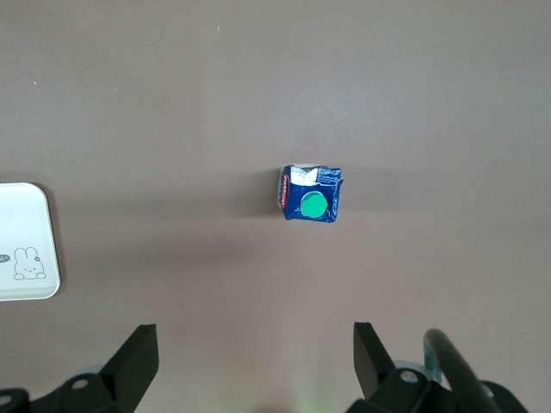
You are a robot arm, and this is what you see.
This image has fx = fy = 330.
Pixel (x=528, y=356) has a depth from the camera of 670 mm.
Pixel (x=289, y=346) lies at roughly 657 mm from the camera.
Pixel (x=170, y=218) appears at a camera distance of 609 mm.
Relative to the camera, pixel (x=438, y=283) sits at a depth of 639 mm.
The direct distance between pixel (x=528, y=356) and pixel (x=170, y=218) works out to 761 mm.
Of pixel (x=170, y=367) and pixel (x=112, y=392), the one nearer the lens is pixel (x=112, y=392).
